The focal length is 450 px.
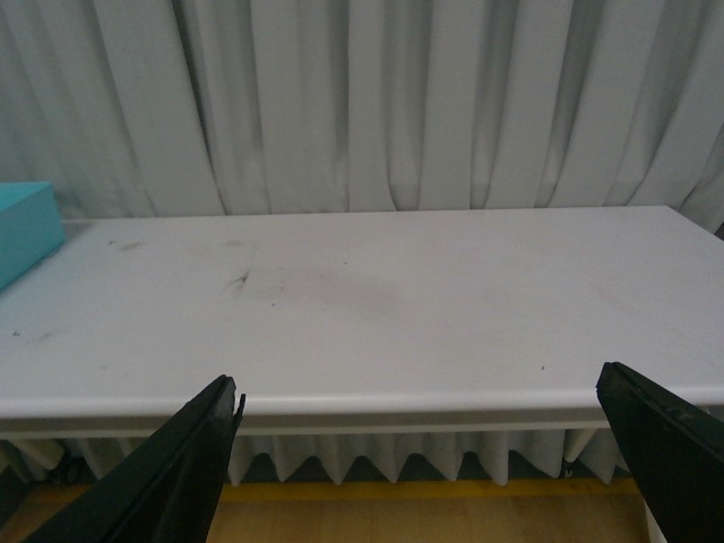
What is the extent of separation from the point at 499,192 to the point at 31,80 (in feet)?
2.392

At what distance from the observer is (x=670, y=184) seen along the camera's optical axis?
74.0cm

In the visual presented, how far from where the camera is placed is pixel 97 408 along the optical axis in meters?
0.437

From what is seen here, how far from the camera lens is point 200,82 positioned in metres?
0.658

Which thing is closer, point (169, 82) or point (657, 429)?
point (657, 429)

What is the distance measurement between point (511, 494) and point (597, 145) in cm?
71.3

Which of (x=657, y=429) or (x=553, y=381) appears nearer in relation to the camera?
(x=657, y=429)

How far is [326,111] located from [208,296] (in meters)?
0.320

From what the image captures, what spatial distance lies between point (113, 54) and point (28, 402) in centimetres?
46.1

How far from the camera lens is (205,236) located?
0.702 meters

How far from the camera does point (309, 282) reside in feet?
1.977

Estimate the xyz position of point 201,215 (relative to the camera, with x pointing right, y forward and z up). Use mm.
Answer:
(-272, 761, 104)

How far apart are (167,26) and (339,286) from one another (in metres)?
0.415

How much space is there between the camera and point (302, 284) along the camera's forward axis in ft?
1.961

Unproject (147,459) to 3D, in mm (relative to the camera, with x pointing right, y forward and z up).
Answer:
(-35, 73, -30)

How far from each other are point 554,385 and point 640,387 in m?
0.390

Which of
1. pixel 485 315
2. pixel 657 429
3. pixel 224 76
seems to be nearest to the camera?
pixel 657 429

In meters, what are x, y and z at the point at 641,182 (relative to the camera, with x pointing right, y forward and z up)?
(0.473, 0.756, 0.160)

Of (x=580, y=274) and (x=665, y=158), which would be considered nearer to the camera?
(x=580, y=274)

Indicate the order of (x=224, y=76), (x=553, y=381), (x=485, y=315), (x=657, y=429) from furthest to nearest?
(x=224, y=76) > (x=485, y=315) > (x=553, y=381) > (x=657, y=429)

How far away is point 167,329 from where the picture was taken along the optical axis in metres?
0.531

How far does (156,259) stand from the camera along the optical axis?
64.7 centimetres

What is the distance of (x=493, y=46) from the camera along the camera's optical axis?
25.13 inches
